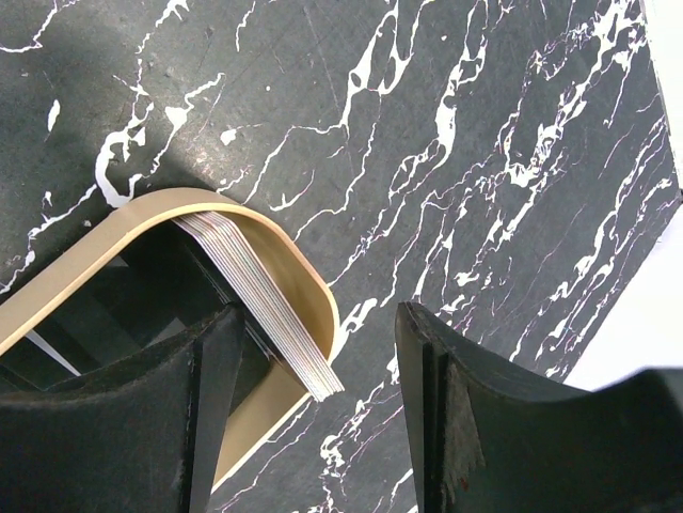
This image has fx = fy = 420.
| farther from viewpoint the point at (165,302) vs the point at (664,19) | The point at (664,19) |
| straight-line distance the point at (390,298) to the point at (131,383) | 187 millimeters |
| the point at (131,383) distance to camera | 76 millimeters |
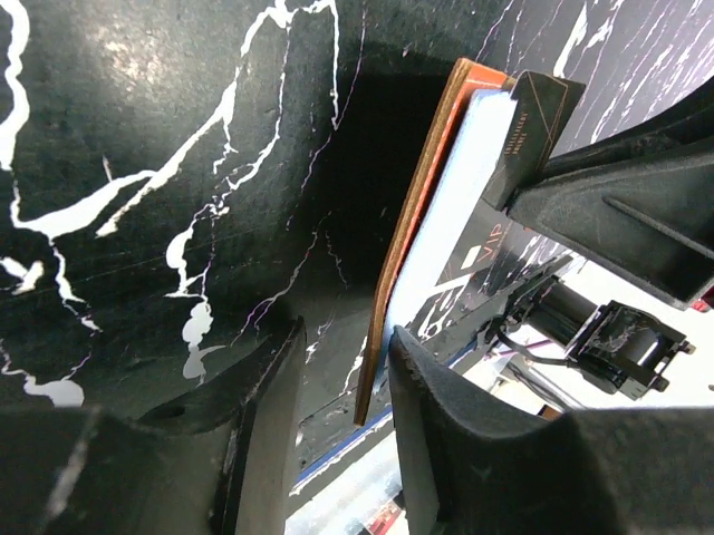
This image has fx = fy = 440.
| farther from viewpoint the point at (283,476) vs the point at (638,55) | The point at (638,55) |
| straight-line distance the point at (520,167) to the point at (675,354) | 369 millimeters |
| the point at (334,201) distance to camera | 124 millimeters |
